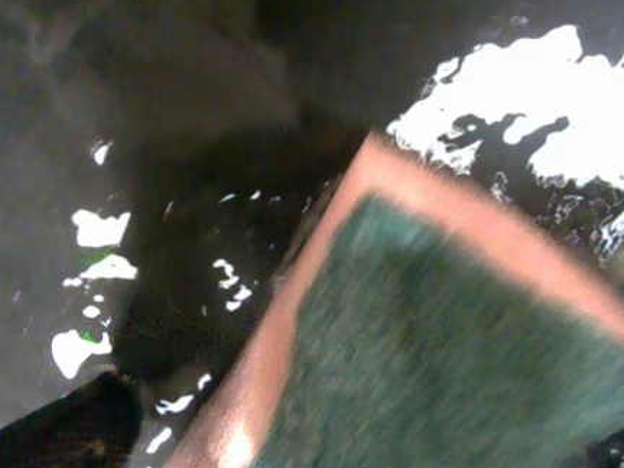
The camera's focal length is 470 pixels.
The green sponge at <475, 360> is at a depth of 3.2 inches.
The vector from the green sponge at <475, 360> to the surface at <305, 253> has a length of 1.4 inches.
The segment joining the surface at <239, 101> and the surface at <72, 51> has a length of 1.0 inches.
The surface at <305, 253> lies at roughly 3.2 inches from the camera.
